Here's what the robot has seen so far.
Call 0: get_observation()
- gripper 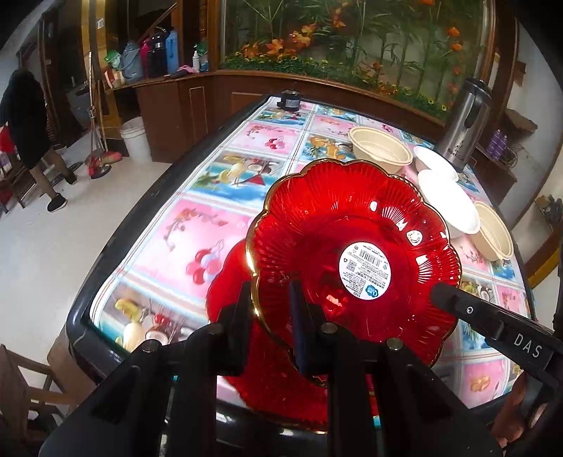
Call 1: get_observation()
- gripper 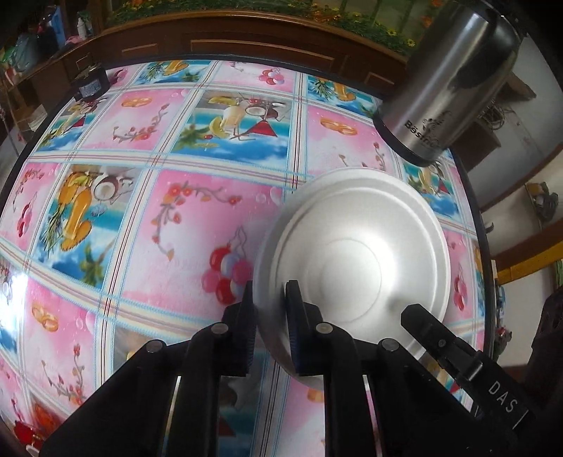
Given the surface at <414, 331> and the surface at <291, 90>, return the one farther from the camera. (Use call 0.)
the surface at <291, 90>
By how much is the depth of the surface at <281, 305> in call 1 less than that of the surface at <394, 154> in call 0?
30.8cm
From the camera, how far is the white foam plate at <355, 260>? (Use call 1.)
14.4cm
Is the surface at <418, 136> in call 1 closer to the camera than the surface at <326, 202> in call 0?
no
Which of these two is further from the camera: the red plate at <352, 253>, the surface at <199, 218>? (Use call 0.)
the surface at <199, 218>
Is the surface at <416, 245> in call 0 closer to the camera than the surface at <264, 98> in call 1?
yes
